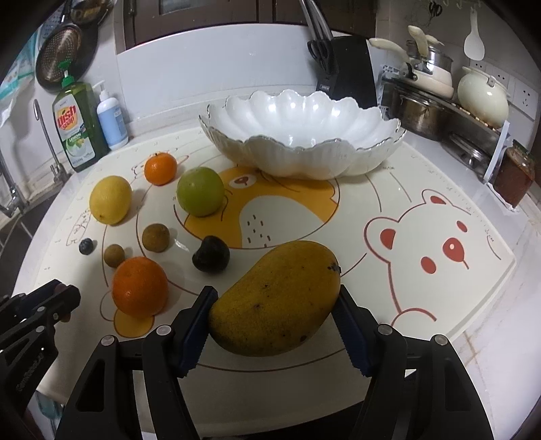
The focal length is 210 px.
**Which one, the dark plum or the knife block at pixel [348, 71], is not the rightmost of the two?**
The dark plum

**Imagine showing someone this image flipped left-to-right; which object would they see farther left, the green apple or the knife block at pixel [348, 71]?**
The knife block

**Treating the image as a 2D array with row 0 at the bottom, is the green apple in a lower-numbered row than the yellow mango?**
No

**Which would a lidar pulse from the camera bounce back from sooner: the green apple or the knife block at pixel [348, 71]?**
The green apple

